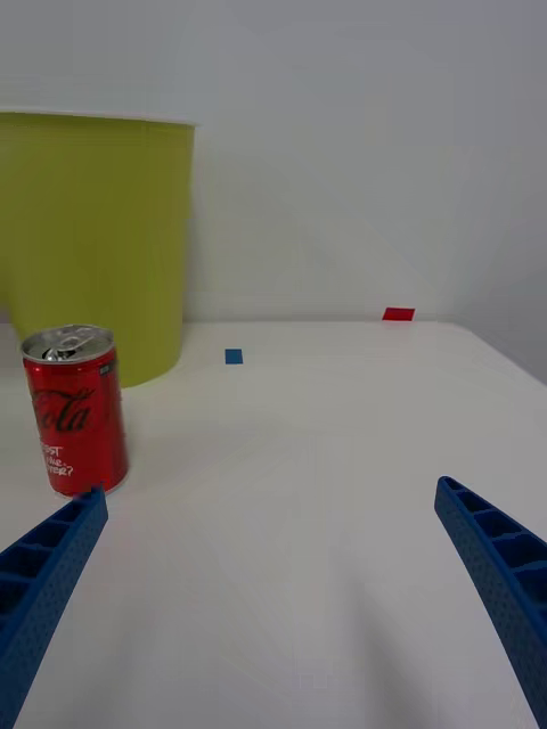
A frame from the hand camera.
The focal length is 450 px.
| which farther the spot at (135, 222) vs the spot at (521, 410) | The spot at (521, 410). |
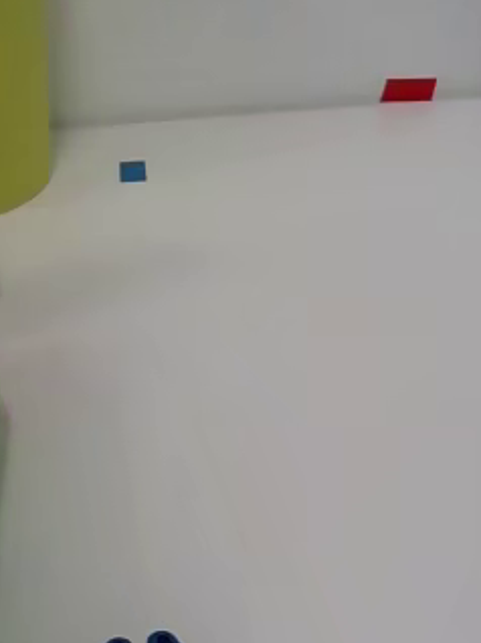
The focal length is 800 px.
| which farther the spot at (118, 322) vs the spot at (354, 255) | The spot at (354, 255). |
